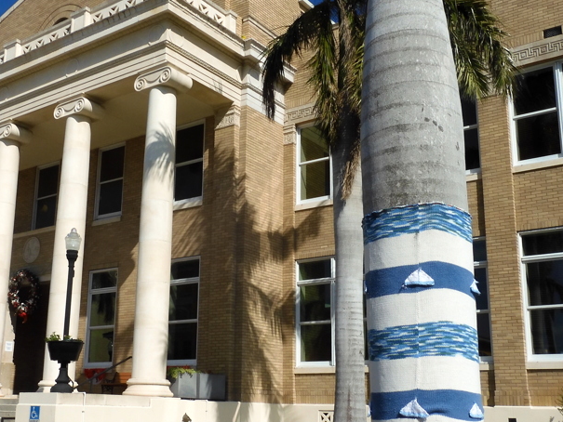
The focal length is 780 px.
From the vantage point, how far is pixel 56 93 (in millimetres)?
19319

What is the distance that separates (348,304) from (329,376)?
6.00m

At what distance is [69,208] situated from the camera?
57.0 feet

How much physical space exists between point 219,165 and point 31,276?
746cm

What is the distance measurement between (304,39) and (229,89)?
5.30 meters

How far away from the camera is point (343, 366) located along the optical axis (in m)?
12.5

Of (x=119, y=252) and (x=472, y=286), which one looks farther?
(x=119, y=252)

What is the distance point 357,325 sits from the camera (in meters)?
12.5

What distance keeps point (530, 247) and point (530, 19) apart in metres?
5.07

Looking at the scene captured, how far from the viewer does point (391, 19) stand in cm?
451

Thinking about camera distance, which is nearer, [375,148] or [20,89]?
[375,148]

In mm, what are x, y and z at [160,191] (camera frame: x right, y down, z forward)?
(-2605, -430, 16671)

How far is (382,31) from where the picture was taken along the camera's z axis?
4513 mm

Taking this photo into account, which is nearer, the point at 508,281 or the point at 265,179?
the point at 508,281

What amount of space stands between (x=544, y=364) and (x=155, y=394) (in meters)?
7.66

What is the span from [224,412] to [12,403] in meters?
4.68

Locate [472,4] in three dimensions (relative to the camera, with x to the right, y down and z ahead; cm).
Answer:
(324, -353, 1360)

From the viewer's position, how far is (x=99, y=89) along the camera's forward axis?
1848cm

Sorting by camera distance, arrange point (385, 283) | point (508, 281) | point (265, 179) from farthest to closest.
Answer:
point (265, 179) > point (508, 281) > point (385, 283)

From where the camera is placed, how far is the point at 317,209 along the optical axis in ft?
63.6

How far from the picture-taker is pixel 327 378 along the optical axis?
714 inches

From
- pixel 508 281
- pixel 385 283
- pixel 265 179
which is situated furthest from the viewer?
pixel 265 179

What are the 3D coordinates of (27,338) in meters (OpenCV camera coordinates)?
(-7.75, 3.90, 23.34)
